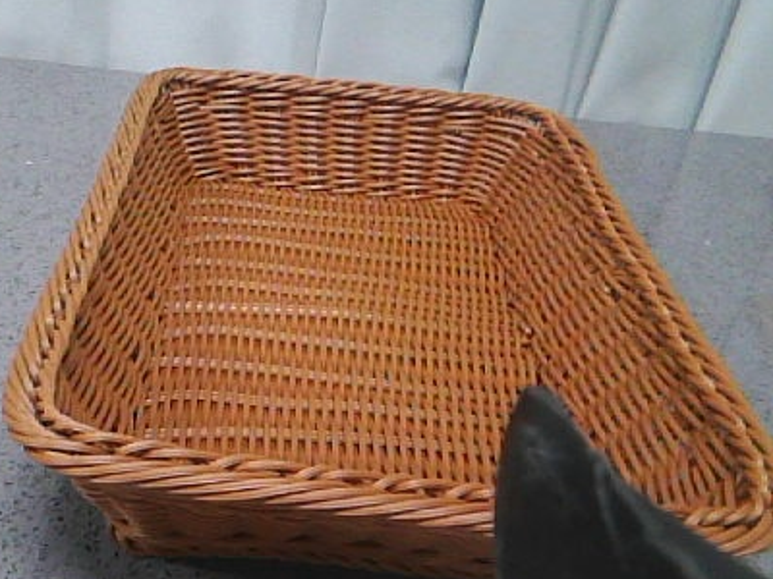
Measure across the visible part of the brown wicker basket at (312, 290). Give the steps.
Physical size: about 24.2 cm
Edge pixels: (39, 301), (713, 352)
Size in the image = sqrt((713 - 39)^2 + (352 - 301)^2) = 676 px
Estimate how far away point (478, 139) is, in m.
0.55
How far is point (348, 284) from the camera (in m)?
0.47
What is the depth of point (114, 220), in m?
0.39
